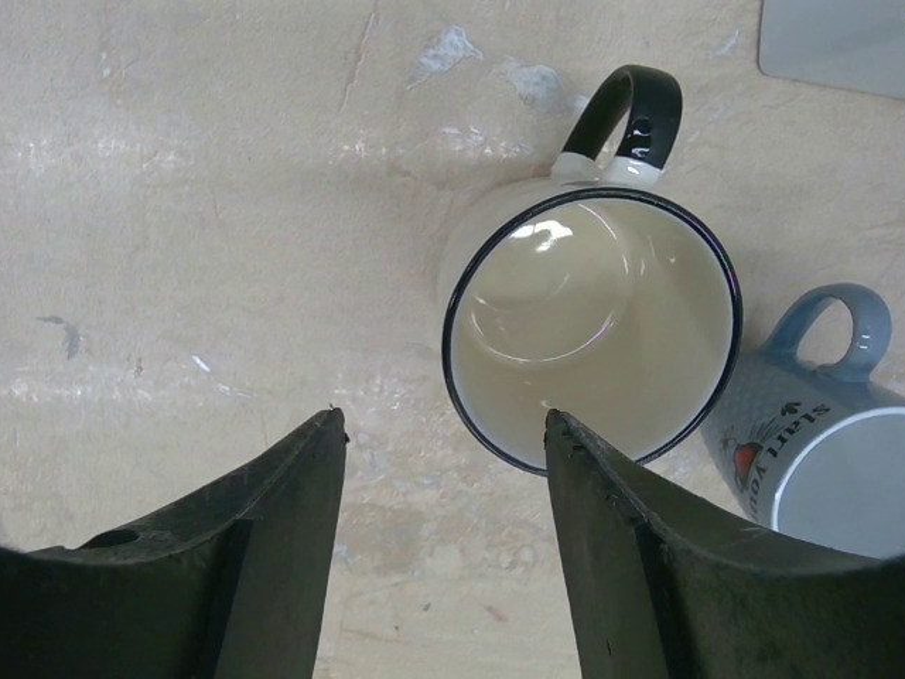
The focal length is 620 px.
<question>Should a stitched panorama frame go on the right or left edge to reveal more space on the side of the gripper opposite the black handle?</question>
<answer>Left</answer>
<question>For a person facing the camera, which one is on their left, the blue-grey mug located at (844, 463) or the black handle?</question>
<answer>The blue-grey mug</answer>
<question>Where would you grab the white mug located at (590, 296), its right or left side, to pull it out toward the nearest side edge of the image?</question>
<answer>Right</answer>
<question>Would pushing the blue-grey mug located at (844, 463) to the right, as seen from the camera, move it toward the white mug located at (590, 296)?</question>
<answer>No</answer>
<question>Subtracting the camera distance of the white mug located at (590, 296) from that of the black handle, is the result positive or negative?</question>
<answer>Negative</answer>
